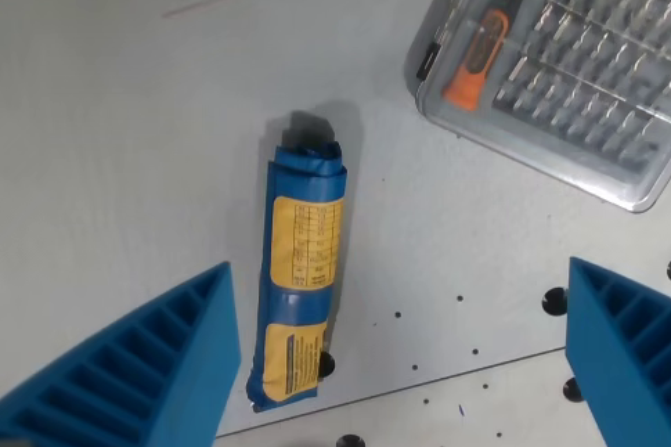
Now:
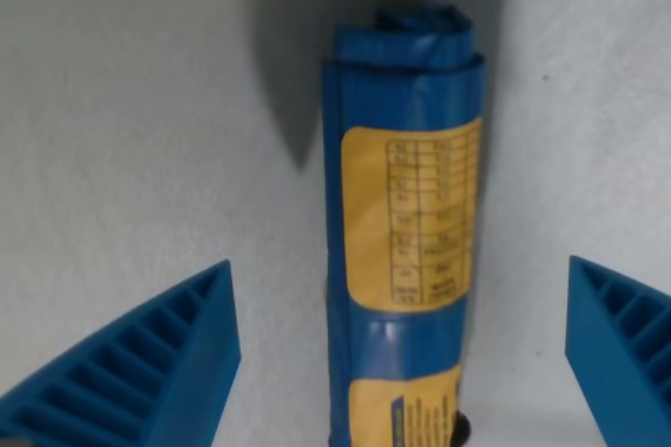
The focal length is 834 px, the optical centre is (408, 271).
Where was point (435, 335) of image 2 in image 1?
[313, 304]
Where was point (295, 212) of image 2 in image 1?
[248, 233]
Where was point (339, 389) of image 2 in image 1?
[261, 329]
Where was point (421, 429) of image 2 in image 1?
[302, 355]
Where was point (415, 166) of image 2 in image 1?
[308, 218]
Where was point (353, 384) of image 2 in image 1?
[269, 325]
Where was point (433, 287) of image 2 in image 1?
[313, 278]
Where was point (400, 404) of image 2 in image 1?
[292, 339]
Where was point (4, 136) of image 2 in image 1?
[102, 178]
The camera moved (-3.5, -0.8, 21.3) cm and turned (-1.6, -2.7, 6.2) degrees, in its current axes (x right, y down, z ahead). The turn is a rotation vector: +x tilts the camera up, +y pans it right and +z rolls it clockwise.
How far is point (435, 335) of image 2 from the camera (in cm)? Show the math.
Match in image 1: (313, 304)
Lens distortion: small
Corrected for the turn = (313, 304) rotated by (1.6, 2.7, -6.2) degrees = (355, 289)
Shift in x = 355 - 435 = -80 px
Pixels from centre = 355 - 408 = -53 px
Depth = (focal length · move right - pixels from centre · move ahead) / shift = (834 · (-3.5) - (-53) · 21.3) / (-80) = (-2919 - (-1128.9)) / (-80) = -1790.1 / (-80) = 22.4 cm
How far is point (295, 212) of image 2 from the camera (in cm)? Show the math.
Match in image 1: (248, 233)
Lens distortion: small
Corrected for the turn = (248, 233) rotated by (1.6, 2.7, -6.2) degrees = (284, 225)
Shift in y = 225 - 212 = 13 px
Pixels from centre = 225 - 271 = -46 px
Depth = (focal length · move down - pixels from centre · move ahead) / shift = (834 · (-0.8) - (-46) · 21.3) / 13 = (-667.2 - (-979.8)) / 13 = 312.6 / 13 = 24.0 cm
